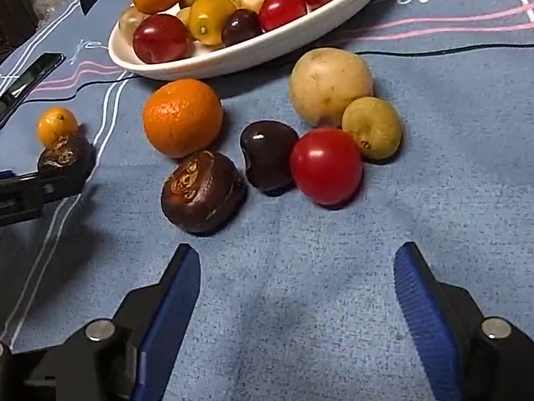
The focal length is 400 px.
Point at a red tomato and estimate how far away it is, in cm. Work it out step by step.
Position in the image: (323, 158)
Edge pixels: (326, 127), (326, 205)
Apparent size = 205 - 127 = 78 px
True size ≈ 3.2 cm
Distance = focal length × true size / apparent size = 400 × 3.2 / 78 = 16.4 cm
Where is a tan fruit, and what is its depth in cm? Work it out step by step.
Position in the image: (370, 120)
Edge pixels: (354, 100), (395, 153)
Apparent size = √((395 - 354)² + (153 - 100)²) = 67 px
True size ≈ 2.9 cm
Distance = focal length × true size / apparent size = 400 × 2.9 / 67 = 17.3 cm
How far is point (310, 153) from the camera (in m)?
0.160
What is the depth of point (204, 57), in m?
0.219
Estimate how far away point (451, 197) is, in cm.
15.2
